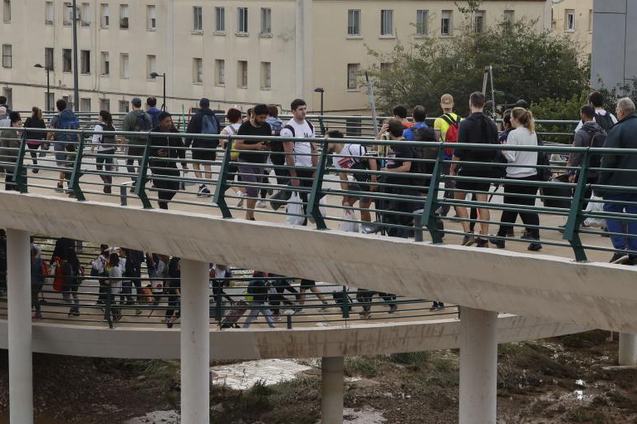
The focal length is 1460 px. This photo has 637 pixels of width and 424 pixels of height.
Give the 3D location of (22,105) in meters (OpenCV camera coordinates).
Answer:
(-13.38, -4.82, 65.71)

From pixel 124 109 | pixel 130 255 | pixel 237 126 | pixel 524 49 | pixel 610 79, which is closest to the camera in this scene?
pixel 237 126

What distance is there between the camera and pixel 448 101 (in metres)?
17.1

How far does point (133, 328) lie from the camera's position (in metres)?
23.4

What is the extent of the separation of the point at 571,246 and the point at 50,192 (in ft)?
30.9

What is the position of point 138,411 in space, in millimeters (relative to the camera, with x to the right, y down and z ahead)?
(-3356, 3714, 26994)

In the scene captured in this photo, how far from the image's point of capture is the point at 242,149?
1640 cm

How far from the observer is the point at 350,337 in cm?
2255

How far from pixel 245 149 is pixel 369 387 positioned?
43.3 feet

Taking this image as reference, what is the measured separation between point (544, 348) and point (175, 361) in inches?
319

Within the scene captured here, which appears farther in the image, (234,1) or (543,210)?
(234,1)

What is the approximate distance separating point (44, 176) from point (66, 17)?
41824mm

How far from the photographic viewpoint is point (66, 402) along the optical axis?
88.3 feet

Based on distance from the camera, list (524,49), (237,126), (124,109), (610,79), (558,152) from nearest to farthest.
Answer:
(558,152) → (237,126) → (610,79) → (524,49) → (124,109)

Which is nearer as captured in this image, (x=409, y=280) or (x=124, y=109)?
(x=409, y=280)

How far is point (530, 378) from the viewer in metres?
29.2

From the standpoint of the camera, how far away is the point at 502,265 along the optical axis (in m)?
13.1

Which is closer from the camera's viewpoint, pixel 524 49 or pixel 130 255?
pixel 130 255

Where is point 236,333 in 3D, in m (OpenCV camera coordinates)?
(-1.28, 1.88, 22.62)

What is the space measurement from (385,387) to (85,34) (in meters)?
37.2

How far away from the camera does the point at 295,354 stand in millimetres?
22718

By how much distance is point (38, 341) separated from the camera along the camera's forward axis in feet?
79.2

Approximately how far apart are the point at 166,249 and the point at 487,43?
33.1m
